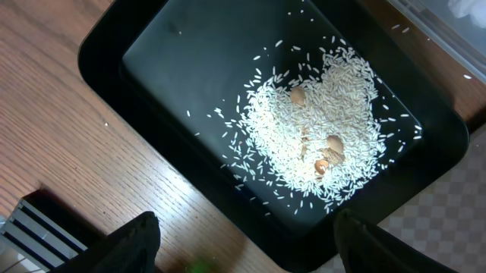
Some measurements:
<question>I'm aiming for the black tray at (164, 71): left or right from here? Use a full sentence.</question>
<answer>Relative to my fingers, the black tray at (164, 71) is on my left.</answer>
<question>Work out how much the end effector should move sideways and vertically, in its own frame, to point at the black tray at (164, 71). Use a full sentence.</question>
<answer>The alignment correction needed for the black tray at (164, 71) in the end effector's frame is 7cm left and 3cm up.</answer>
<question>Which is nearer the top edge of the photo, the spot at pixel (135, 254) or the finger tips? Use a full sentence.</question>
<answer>The finger tips are nearer the top of the photo than the spot at pixel (135, 254).</answer>
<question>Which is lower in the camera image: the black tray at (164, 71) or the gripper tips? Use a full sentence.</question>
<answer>The gripper tips are lower in the camera image.</answer>
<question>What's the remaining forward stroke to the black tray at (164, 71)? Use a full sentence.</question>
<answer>Along the tool axis, the black tray at (164, 71) sits beyond the tool tip by 16cm.</answer>
